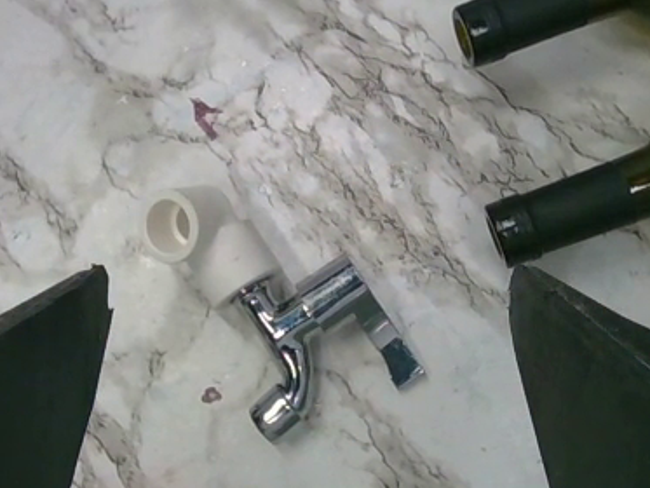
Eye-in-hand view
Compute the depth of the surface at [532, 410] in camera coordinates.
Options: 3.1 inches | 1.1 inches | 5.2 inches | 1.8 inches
5.2 inches
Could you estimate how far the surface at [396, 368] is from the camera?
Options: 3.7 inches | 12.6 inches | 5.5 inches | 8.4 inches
12.6 inches
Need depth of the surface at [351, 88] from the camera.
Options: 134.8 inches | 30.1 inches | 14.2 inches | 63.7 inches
14.2 inches
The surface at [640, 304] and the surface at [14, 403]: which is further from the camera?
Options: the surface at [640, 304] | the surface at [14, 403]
the surface at [640, 304]
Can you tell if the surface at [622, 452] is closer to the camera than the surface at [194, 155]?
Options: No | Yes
Yes
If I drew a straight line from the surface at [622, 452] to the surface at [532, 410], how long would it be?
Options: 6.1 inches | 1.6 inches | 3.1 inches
1.6 inches
